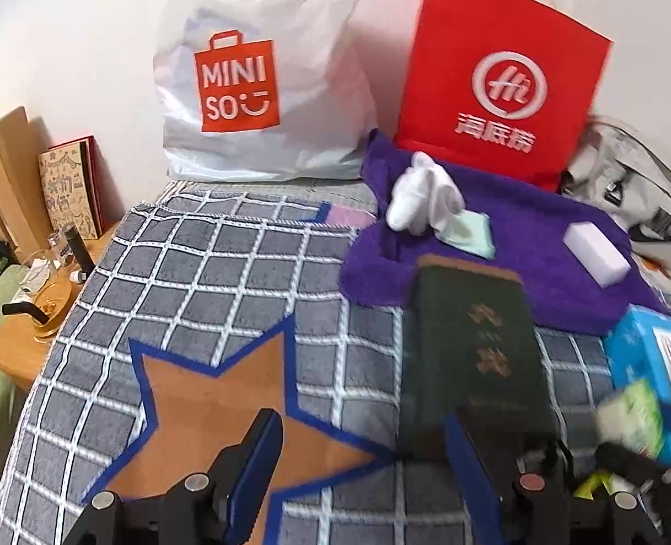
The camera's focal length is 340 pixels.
Input: Please tell me the depth of the spot at pixel (339,150) as seen from the camera.
(A) 0.160 meters
(B) 0.352 meters
Output: B
Input: Work out how far the spot at pixel (447,530) is from the camera's viewpoint.
(A) 0.144 meters
(B) 0.092 meters
Output: A
Input: Nearer to camera: the spot at pixel (326,49), or the spot at pixel (572,408)?
(A) the spot at pixel (572,408)
(B) the spot at pixel (326,49)
Output: A
Input: The spot at pixel (396,371) or the spot at pixel (119,149): which one is nearer the camera?
(A) the spot at pixel (396,371)
(B) the spot at pixel (119,149)
Output: A
Input: Depth reading at the spot at pixel (103,496)?
(A) 0.057 meters
(B) 0.116 meters
(C) 0.029 meters
(D) 0.233 meters
Output: A
